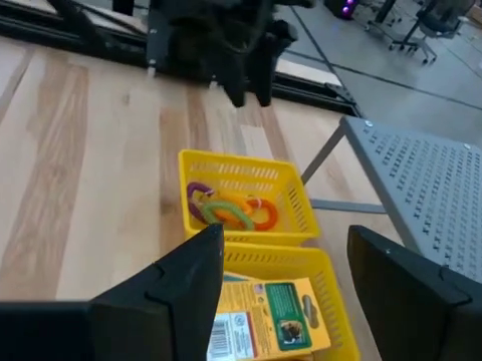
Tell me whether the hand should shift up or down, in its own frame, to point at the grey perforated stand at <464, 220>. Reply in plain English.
It's down in the gripper's frame.
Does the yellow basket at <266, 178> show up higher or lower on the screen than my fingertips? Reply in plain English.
The yellow basket at <266, 178> is higher in the picture.
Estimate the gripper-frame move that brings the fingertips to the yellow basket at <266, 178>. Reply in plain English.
It's 0.2 cm to the right, 9.2 cm down and 30.6 cm forward.
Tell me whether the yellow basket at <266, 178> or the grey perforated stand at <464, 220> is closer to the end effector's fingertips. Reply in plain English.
Closer one's the grey perforated stand.
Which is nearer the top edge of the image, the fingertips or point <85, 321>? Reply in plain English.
The fingertips are closer to the top edge than point <85, 321>.
